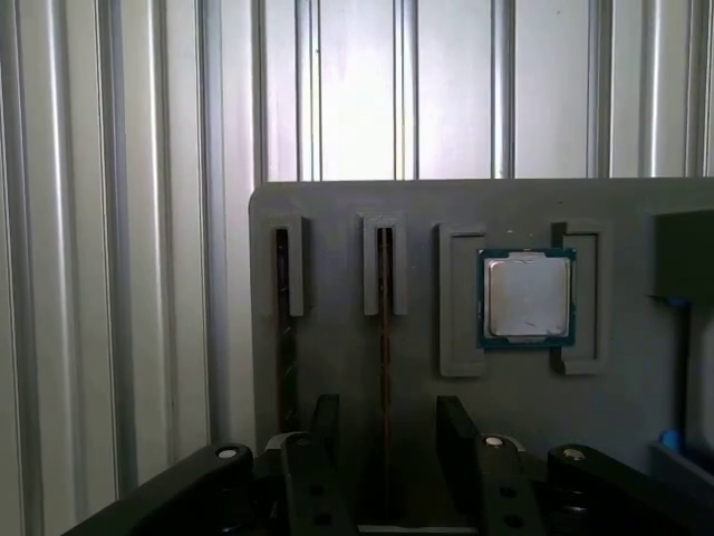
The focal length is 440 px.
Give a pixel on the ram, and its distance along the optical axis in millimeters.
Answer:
[385, 324], 171 millimeters

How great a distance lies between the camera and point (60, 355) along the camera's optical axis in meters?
0.181

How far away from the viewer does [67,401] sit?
0.598 ft

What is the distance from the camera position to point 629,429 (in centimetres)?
17.6

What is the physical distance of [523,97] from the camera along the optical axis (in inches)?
6.93

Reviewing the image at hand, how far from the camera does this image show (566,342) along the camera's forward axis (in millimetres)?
165

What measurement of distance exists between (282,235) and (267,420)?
79 mm

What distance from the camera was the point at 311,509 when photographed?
0.081m

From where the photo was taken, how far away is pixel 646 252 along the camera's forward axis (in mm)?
171

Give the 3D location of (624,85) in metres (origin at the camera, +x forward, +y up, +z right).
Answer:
(0.176, 0.075, 0.107)

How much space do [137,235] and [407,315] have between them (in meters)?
0.114

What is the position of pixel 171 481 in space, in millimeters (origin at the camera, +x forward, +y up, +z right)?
(91, -43, -39)

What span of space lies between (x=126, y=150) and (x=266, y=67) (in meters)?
0.066

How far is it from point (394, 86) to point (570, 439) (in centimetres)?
15.9

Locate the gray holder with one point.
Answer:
(336, 206)

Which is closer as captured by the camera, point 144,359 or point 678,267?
point 678,267

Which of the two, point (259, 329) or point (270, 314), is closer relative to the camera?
point (270, 314)

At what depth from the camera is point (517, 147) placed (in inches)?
6.95

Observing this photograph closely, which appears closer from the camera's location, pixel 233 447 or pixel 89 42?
pixel 233 447
